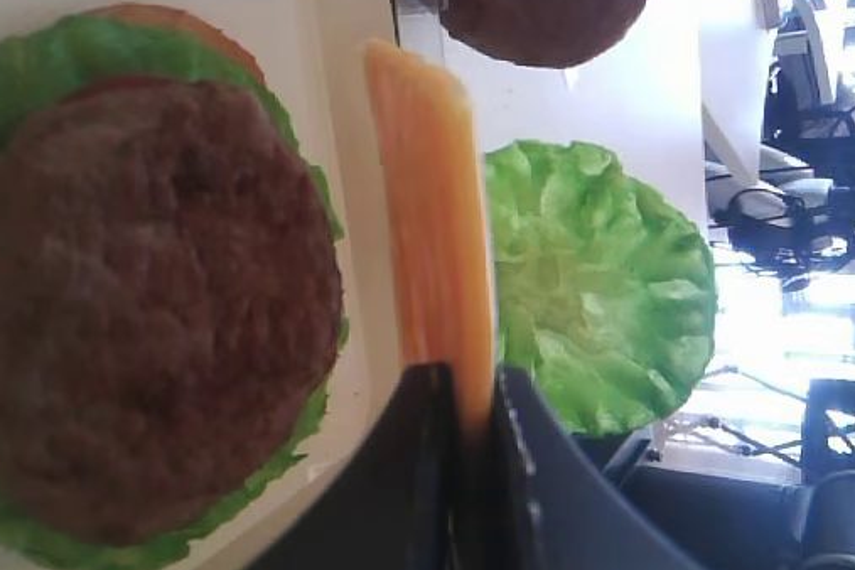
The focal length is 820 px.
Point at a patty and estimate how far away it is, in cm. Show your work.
Pixel: (139, 314)
Edges: (137, 542), (153, 81)
Apparent span = sqrt((153 - 137)**2 + (542 - 81)**2) = 461 px
Actual span ~ 8.8 cm
Depth = focal length * actual span / apparent span = 820 * 8.8 / 461 = 15.7 cm
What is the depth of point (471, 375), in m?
0.10
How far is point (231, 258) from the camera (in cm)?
17.6
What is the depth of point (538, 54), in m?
0.29
